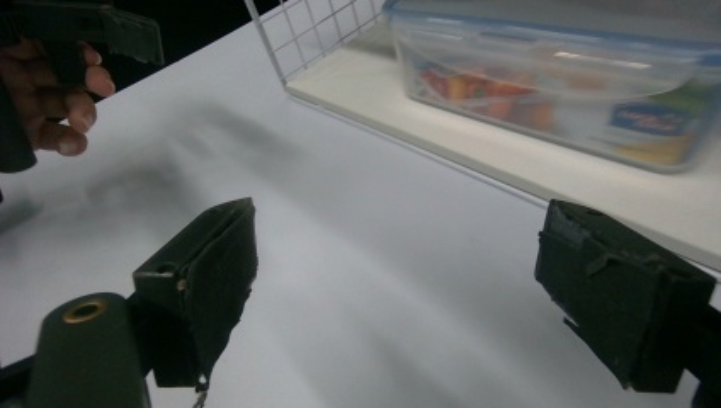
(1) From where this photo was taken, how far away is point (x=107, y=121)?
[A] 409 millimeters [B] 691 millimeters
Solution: A
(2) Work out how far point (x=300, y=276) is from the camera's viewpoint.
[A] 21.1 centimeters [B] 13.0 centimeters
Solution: A
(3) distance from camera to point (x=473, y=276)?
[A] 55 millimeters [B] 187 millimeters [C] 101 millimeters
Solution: B
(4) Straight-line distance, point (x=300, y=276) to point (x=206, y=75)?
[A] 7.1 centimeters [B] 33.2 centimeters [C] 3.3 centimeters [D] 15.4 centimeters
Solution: B
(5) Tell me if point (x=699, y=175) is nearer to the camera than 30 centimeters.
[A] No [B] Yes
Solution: B
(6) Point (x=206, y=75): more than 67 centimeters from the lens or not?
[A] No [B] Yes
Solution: A
